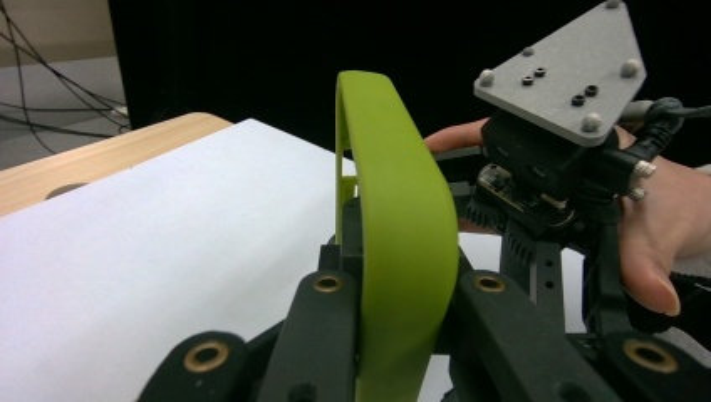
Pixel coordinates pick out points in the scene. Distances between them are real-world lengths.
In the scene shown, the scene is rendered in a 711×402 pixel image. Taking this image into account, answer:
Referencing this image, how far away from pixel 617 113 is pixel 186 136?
48.8 centimetres

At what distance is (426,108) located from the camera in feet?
3.361

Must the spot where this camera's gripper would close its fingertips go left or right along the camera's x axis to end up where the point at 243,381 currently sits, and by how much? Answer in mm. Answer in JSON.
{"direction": "left", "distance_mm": 27}

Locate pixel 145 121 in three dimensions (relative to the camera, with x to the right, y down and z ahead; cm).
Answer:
(-74.9, -28.8, 128.9)

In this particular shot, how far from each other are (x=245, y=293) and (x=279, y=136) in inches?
10.91

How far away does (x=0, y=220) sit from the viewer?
0.287m

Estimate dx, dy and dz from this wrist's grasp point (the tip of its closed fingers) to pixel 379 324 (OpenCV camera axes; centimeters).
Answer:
(-0.5, 1.6, -4.2)

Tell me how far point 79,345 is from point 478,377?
9.96 inches

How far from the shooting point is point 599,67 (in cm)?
13.9

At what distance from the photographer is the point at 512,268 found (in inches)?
6.68

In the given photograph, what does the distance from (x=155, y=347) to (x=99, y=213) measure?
15.2 centimetres

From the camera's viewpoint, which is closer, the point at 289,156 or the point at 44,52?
the point at 289,156

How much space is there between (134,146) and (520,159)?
450 mm

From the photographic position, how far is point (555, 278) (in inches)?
5.99

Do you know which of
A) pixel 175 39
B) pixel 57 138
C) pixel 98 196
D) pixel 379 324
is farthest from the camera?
pixel 57 138

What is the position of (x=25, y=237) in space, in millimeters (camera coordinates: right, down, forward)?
(-255, 27, 279)

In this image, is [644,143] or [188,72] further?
[188,72]

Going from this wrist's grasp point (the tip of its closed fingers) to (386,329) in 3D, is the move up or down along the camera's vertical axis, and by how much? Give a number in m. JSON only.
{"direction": "down", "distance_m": 0.018}

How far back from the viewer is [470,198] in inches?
7.44

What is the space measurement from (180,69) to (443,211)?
1.375 m

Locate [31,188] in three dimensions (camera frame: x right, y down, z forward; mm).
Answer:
(-313, -13, 348)

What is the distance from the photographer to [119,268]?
27.5 centimetres

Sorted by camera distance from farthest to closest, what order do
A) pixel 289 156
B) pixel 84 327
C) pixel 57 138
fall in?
pixel 57 138 > pixel 289 156 > pixel 84 327

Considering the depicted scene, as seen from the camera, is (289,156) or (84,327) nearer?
(84,327)

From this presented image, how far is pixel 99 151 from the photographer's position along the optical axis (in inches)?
16.61

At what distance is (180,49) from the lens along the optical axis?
1.181 metres

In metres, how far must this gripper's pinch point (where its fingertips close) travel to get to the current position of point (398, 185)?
0.044
